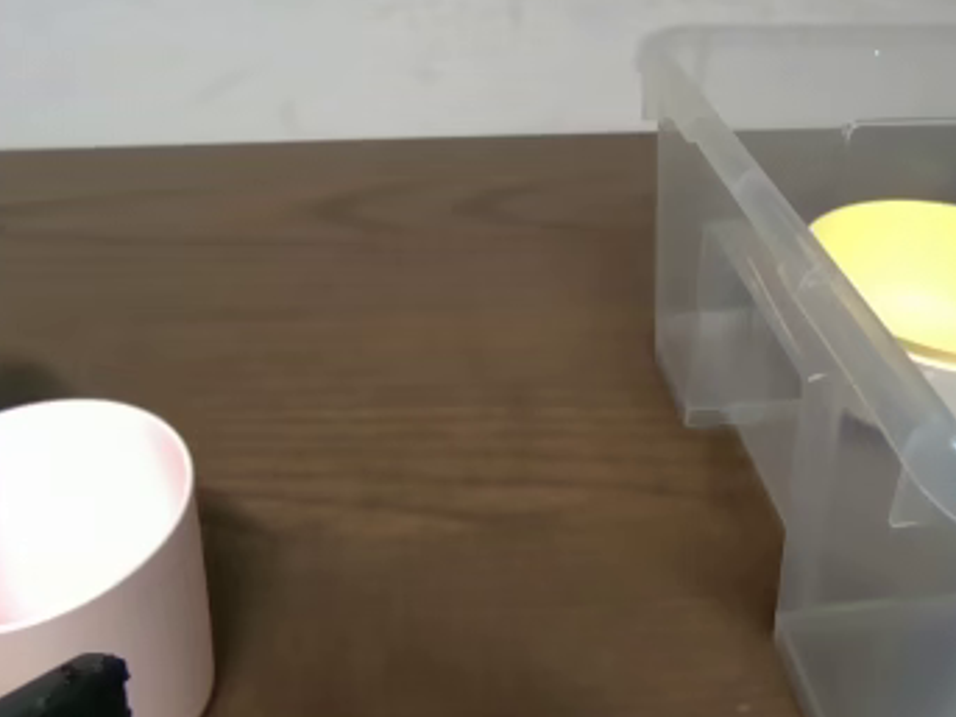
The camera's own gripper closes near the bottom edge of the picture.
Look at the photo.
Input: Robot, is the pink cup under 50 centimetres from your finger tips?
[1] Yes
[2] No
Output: 1
